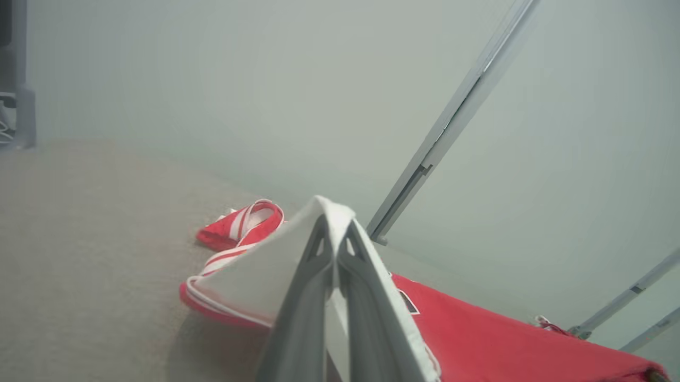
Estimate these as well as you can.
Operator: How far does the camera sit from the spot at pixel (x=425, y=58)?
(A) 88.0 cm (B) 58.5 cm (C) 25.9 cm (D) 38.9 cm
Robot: (B)
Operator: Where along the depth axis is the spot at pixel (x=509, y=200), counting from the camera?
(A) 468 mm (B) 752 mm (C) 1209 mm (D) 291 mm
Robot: (B)
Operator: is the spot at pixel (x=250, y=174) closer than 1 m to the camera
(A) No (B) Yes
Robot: (B)
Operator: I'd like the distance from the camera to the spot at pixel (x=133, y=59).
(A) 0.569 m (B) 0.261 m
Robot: (A)
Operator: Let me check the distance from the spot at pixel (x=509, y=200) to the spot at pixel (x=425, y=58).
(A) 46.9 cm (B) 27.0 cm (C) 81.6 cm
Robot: (A)
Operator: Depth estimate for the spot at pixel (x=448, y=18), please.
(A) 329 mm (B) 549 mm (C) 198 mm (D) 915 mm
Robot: (B)
